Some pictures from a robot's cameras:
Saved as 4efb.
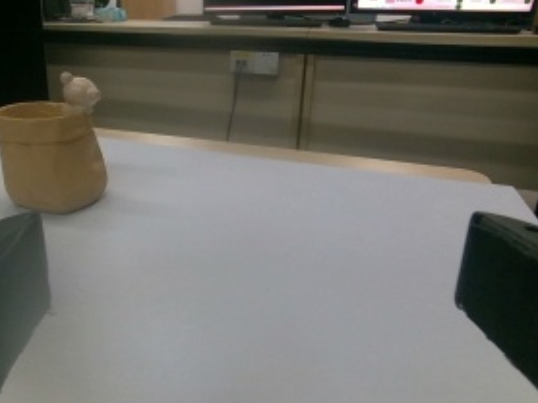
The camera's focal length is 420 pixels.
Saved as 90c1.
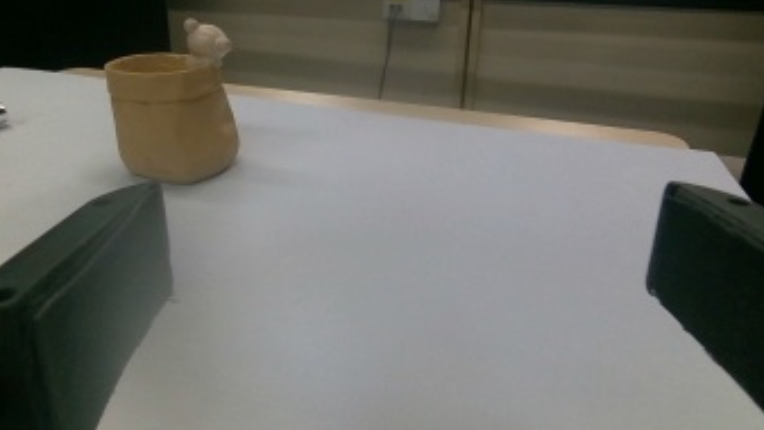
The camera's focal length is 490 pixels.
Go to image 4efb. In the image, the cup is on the left.
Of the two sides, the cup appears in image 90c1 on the left.
